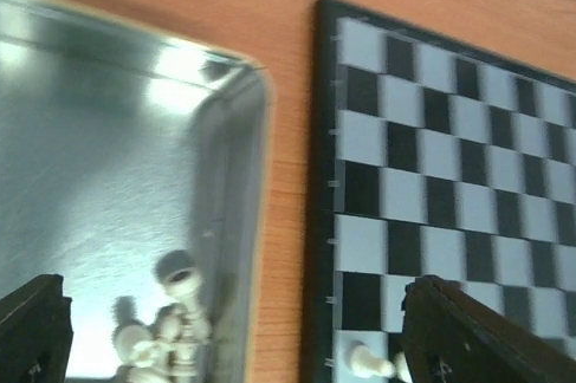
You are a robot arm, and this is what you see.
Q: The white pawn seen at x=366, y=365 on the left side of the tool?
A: no
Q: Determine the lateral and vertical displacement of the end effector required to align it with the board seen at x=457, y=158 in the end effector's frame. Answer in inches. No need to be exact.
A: 6 to the right, 3 down
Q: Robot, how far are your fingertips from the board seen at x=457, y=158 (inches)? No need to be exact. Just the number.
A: 11
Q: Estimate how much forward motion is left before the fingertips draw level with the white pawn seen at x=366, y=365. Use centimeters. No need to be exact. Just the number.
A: 10
